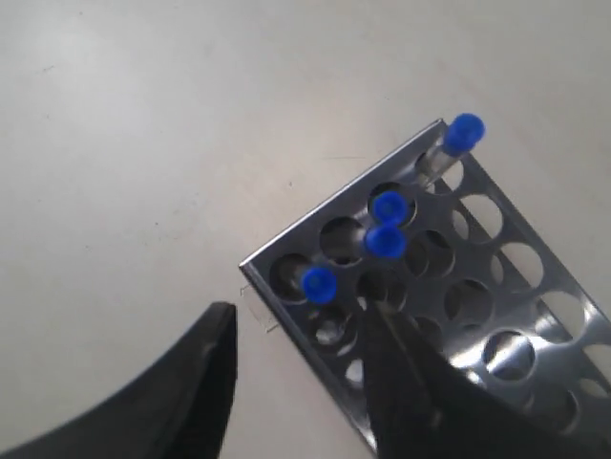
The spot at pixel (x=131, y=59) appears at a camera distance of 28.9 centimetres.
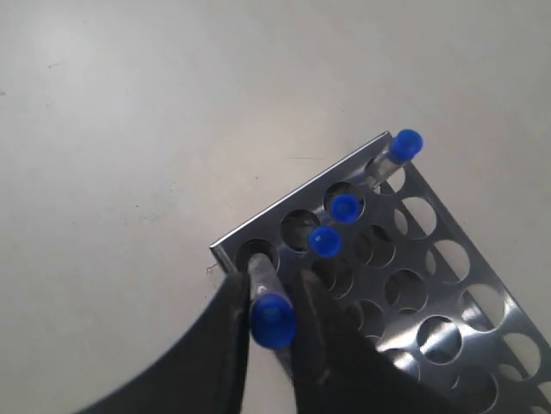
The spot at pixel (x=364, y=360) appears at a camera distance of 7.6 centimetres.
